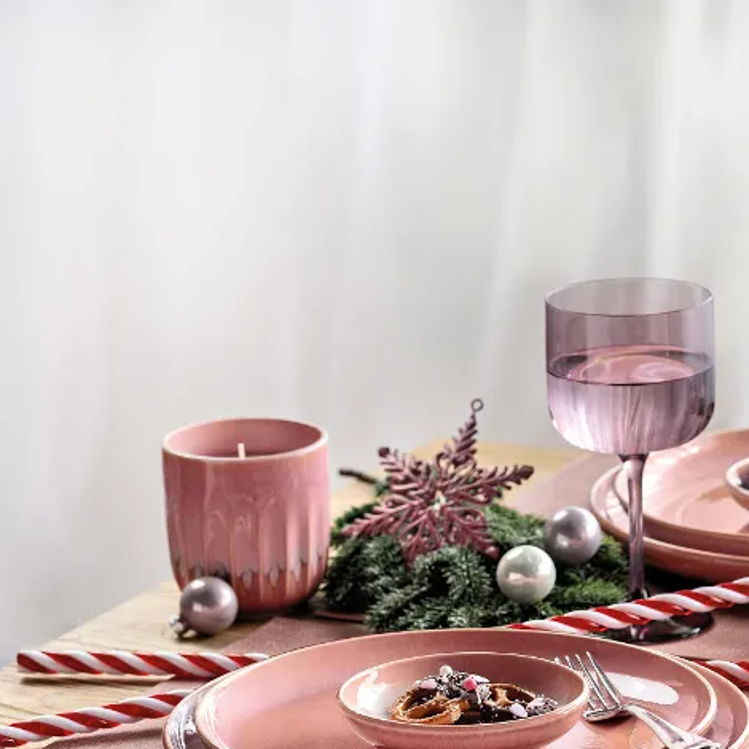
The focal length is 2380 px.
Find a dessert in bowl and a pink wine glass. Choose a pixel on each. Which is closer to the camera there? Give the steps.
Dessert in bowl: pixel (462, 706), depth ≈ 110.8 cm
Pink wine glass: pixel (633, 388), depth ≈ 131.8 cm
Depths: 110.8 < 131.8
Answer: dessert in bowl
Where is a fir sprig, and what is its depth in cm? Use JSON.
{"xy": [456, 579], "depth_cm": 137.5}
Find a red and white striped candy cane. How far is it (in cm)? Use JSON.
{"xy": [655, 609], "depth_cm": 130.8}
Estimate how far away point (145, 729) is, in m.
1.217
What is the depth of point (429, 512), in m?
1.437
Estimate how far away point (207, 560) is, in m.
1.401
